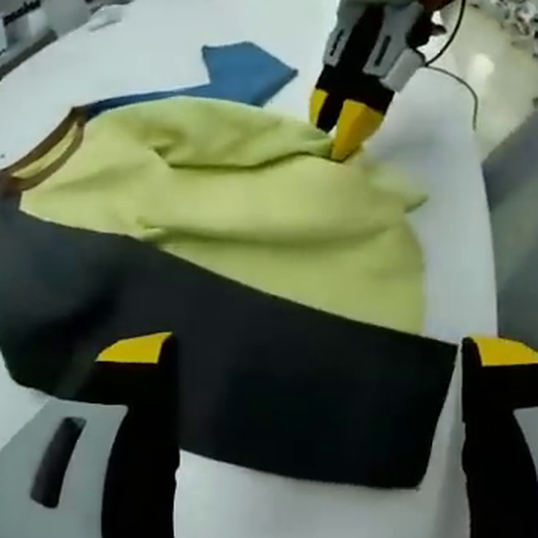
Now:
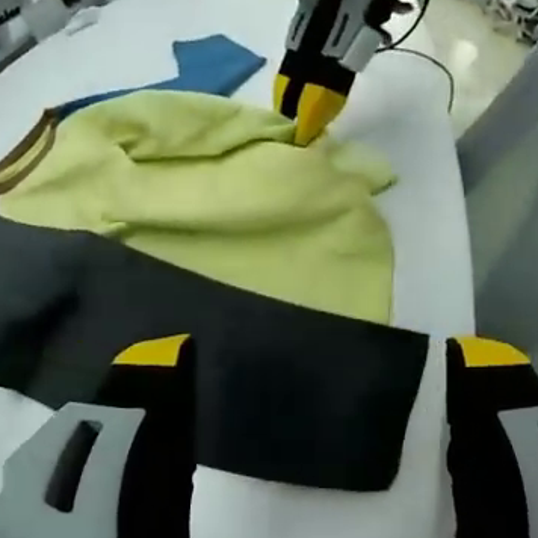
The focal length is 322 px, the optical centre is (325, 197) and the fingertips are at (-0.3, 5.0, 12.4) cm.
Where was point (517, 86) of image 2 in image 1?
out of view
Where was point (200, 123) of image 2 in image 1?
[237, 132]
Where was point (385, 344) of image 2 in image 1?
[411, 351]
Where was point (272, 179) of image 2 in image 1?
[311, 193]
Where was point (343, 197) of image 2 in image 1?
[380, 214]
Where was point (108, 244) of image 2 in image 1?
[144, 248]
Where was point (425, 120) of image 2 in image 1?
[454, 140]
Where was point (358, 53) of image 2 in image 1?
[399, 73]
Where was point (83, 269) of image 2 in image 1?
[118, 273]
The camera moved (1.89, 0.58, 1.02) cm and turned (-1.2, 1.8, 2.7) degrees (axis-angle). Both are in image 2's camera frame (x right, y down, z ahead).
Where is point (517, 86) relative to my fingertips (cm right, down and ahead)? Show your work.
Match in image 1: out of view, so can't triangulate
Estimated depth ≈ 21.8 cm
Right of the camera ≈ 15.7 cm
Down from the camera ≈ -9.1 cm
Offset = (right, down, depth) − fingertips = (15.7, -9.1, 21.8) − (-0.3, 5.0, 12.4) = (16.0, -14.1, 9.4) cm
Would closing now pinch that exact spot? no
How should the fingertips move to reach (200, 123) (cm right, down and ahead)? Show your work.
Match in image 1: (237, 132)
Lens distortion: too large to triangulate
Estimated depth ≈ 23.5 cm
Right of the camera ≈ -9.9 cm
Down from the camera ≈ -5.9 cm
Offset = (right, down, depth) − fingertips = (-9.9, -5.9, 23.5) − (-0.3, 5.0, 12.4) = (-9.6, -10.9, 11.1) cm
Would closing now pinch that exact spot? no
